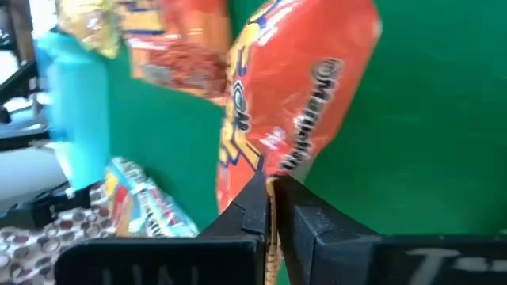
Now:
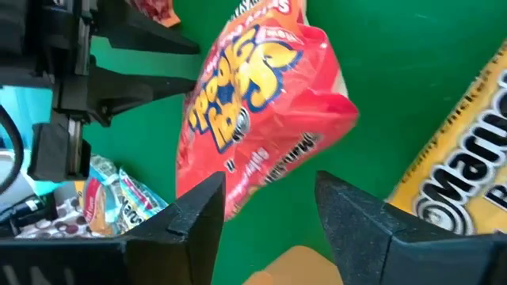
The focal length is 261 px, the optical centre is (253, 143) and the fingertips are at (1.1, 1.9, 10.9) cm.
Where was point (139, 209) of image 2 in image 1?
[162, 223]
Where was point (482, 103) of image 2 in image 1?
out of view
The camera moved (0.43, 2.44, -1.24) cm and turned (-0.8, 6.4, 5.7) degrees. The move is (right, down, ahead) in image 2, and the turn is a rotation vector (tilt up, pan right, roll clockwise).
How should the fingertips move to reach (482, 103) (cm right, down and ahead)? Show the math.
In image 1: out of view, so can't triangulate
Depth by eye ≈ 9.9 cm
Right of the camera = (x - centre x) × depth / focal length = (482 - 253) × 9.9 / 261 = 8.7 cm
Down from the camera = (y - centre y) × depth / focal length = (103 - 143) × 9.9 / 261 = -1.5 cm
Offset = (right, down, depth) - fingertips = (8.7, -1.5, 9.9) - (1.1, 1.9, 10.9) = (7.6, -3.4, -1.0) cm
Would closing now pinch that exact spot? no
